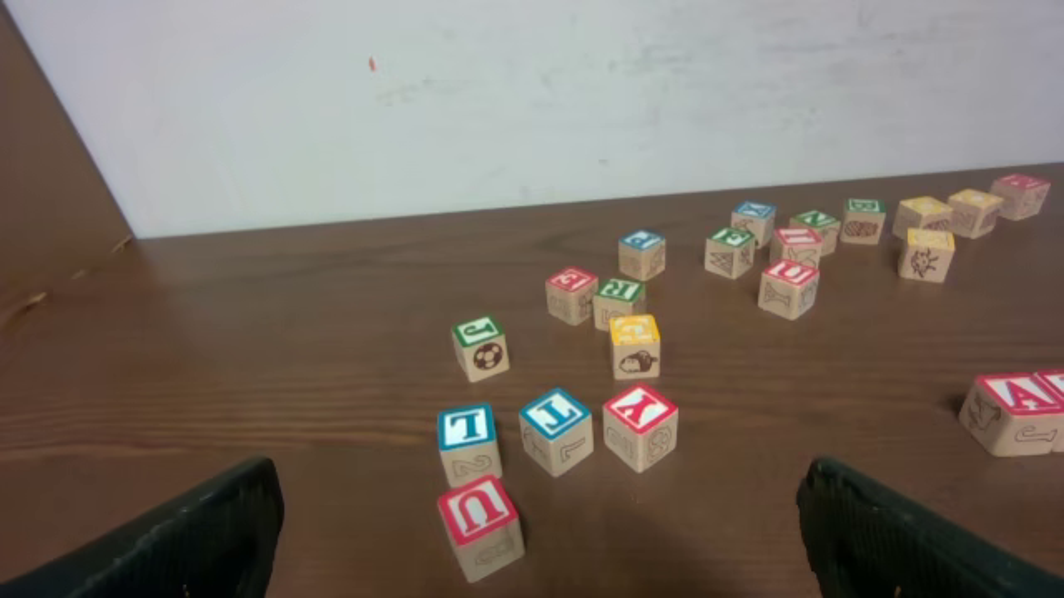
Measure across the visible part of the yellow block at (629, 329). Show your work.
Real size ≈ 3.0 cm
Opposite edges: (610, 332), (657, 327)
Size in the image = sqrt((657 - 610)^2 + (332 - 327)^2) = 47 px
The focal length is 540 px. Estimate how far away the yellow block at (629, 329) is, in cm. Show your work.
Distance from the camera = focal length * real size / size in the image = 540 * 3.0 / 47 = 34.5 cm
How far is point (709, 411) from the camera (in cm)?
32.7
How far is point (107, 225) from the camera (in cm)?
63.1
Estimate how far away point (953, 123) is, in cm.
55.8
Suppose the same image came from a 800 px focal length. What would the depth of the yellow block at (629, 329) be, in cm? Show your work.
Distance from the camera = focal length * real size / size in the image = 800 * 3.0 / 47 = 51.1 cm
